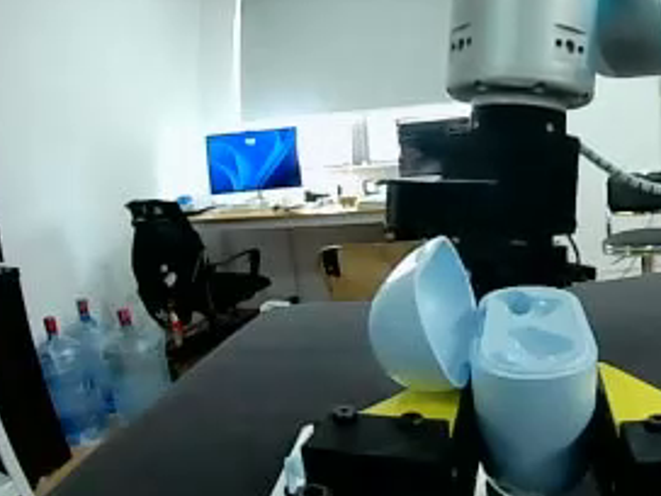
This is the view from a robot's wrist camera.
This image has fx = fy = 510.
Is the spot at [309, 144] or is the spot at [110, 251] the farther one from the camera?
(A) the spot at [309, 144] (B) the spot at [110, 251]
A
Is the spot at [630, 297] or is the spot at [266, 88] the farther one from the camera?
(A) the spot at [266, 88] (B) the spot at [630, 297]
A
Is the spot at [533, 144] or is the spot at [358, 108] the farther one from the camera?
(A) the spot at [533, 144] (B) the spot at [358, 108]
B
Measure the straight-line distance from the spot at [358, 108] to the spot at [110, 251].
(A) 2.38 m (B) 1.62 m
B
